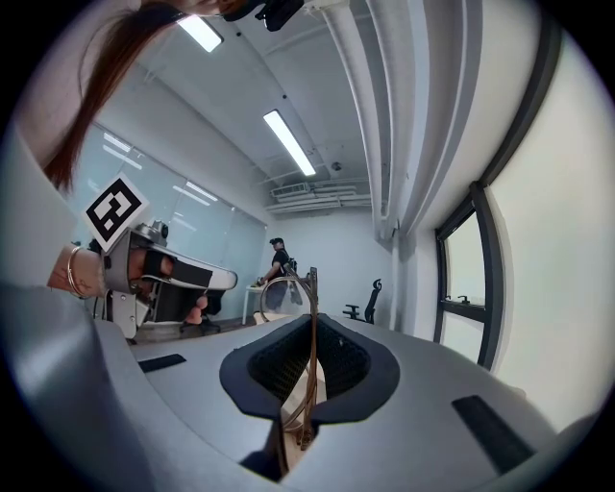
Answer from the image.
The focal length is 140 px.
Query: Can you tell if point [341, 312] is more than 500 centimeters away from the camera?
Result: No
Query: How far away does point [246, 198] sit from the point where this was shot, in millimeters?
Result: Around 3123 millimeters
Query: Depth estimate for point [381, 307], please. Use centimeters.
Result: Around 238.8 centimeters
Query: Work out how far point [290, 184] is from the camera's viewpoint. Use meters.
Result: Around 3.487 meters
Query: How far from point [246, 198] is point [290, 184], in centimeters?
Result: Around 114.9 centimeters
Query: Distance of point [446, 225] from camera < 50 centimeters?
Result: No
